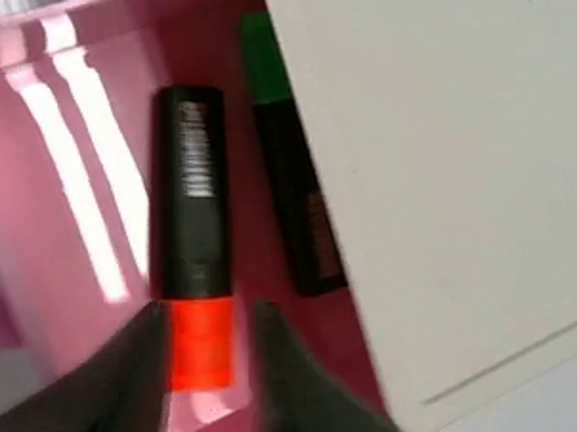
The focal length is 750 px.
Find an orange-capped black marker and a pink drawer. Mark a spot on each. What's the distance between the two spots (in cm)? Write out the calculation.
Orange-capped black marker: at (192, 157), depth: about 25.8 cm
Pink drawer: at (39, 96), depth: about 25.0 cm
Difference in the image plane: about 5.4 cm
Depth difference = 25.8 - 25.0 = 0.8 cm
Straight-line distance = sqrt(difference in the image plane^2 + depth difference^2) = sqrt(5.4^2 + 0.8^2) = 5.5 cm
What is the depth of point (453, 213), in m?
0.225
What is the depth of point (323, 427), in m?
0.086
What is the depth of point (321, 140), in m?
0.207
